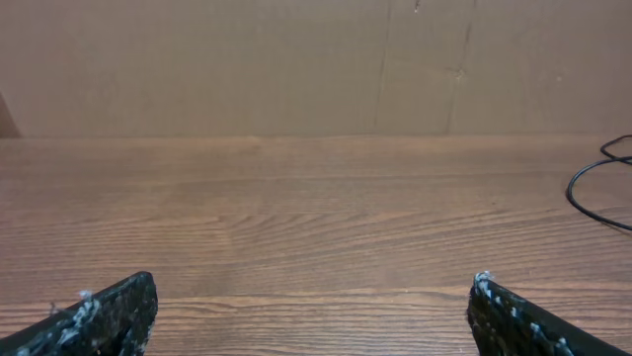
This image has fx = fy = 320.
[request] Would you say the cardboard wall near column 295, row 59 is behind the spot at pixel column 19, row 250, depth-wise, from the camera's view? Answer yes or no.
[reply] yes
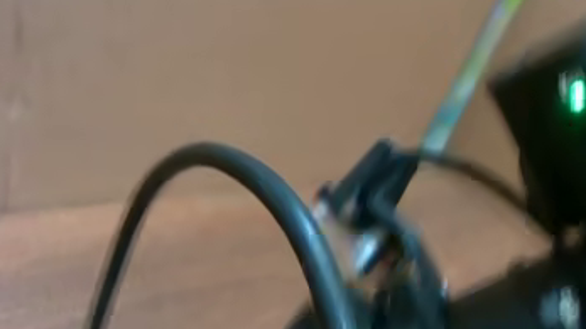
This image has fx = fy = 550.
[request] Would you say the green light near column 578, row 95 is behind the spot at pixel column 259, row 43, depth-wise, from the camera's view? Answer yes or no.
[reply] no
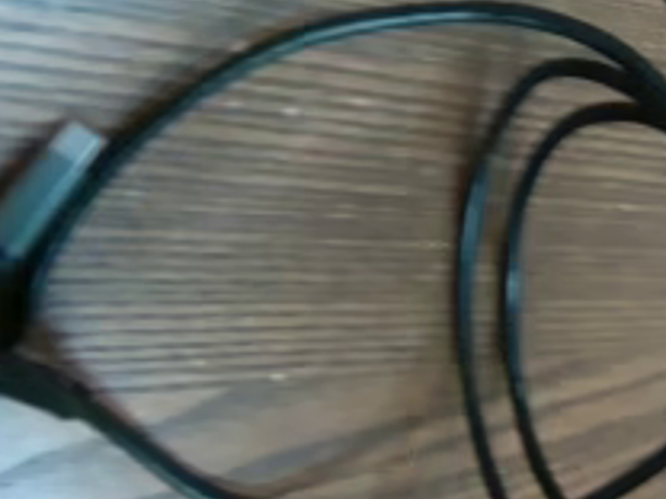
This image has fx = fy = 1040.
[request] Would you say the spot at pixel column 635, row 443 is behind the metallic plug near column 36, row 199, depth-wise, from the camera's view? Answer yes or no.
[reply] yes
